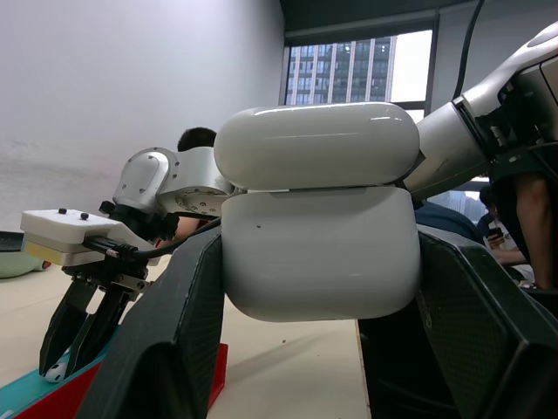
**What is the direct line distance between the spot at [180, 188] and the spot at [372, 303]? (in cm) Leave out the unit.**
25.4

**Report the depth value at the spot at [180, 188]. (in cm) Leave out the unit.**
30.8

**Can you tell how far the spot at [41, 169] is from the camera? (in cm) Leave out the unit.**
84.8

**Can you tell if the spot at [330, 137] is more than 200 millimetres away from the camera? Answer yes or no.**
No.

